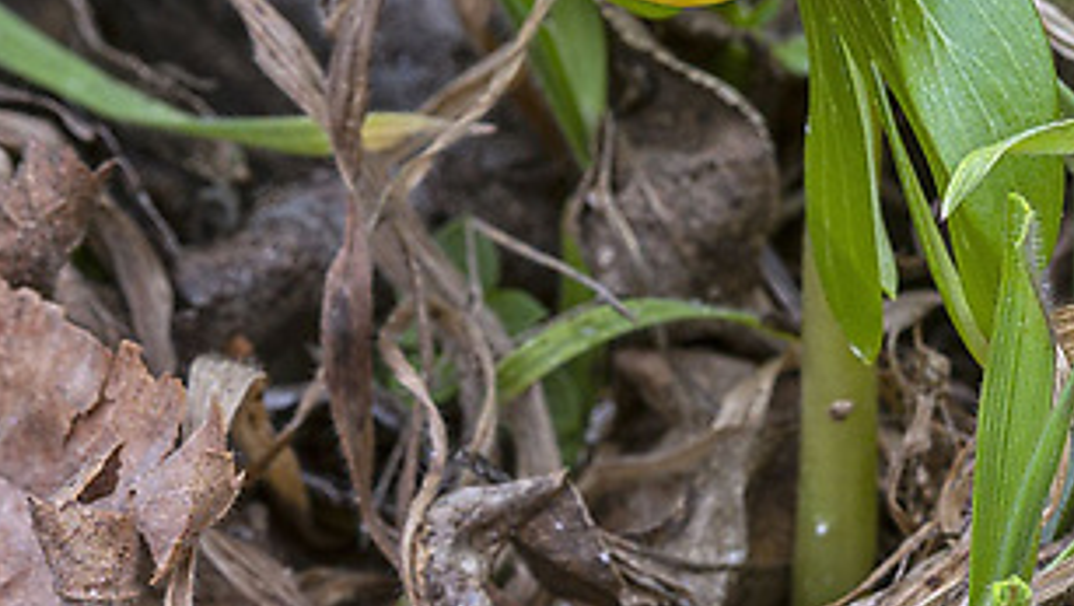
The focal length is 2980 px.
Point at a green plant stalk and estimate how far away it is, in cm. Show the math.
Position in the image: (834, 457)
Edge pixels: (806, 243), (837, 597)
Span in pixels = √((837 - 806)² + (597 - 243)²) = 355 px
Real span ≈ 2.4 cm
Distance = focal length · real span / span in pixels = 2980 · 2.4 / 355 = 20.1 cm
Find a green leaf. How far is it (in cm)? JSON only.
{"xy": [942, 43], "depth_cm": 17.2}
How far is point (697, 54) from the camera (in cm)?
23.1
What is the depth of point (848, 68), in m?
0.18
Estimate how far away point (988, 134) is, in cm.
17.0
